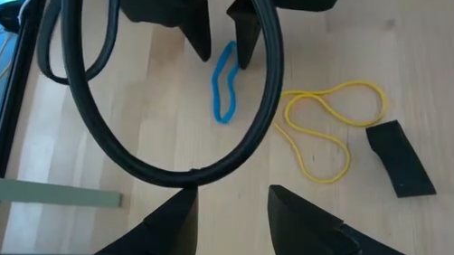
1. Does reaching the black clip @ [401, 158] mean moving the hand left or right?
Right.
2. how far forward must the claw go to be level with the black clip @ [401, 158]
Around 7.0 centimeters.
